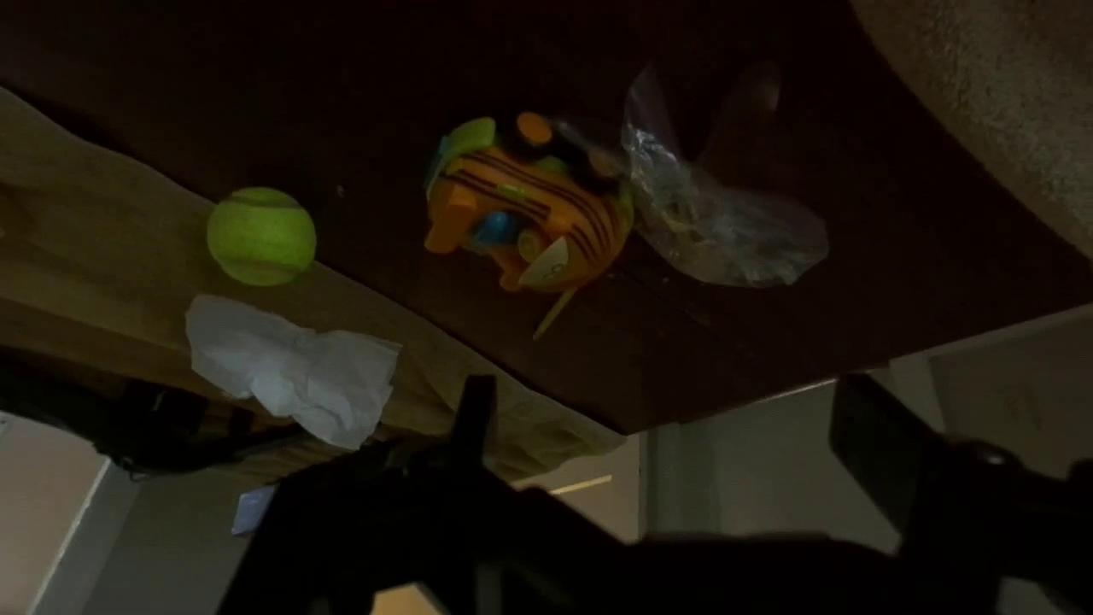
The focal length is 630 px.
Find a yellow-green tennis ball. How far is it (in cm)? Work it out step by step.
Pixel: (260, 231)
Edges: (230, 195), (292, 278)
Apparent span = sqrt((292 - 230)^2 + (278 - 195)^2) = 104 px
Physical span: about 6.0 cm
Distance = focal length * physical span / apparent span = 630 * 6.0 / 104 = 36.3 cm
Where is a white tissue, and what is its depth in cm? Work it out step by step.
Pixel: (312, 374)
Edges: (191, 348), (387, 400)
Apparent span = sqrt((387 - 191)^2 + (400 - 348)^2) = 203 px
Physical span: about 16.2 cm
Distance = focal length * physical span / apparent span = 630 * 16.2 / 203 = 50.3 cm
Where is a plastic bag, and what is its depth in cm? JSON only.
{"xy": [741, 237], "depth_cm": 34.4}
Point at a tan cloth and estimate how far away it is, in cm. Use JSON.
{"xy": [108, 266], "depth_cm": 48.6}
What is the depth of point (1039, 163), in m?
0.316
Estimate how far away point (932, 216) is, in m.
0.379
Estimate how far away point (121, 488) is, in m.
1.638
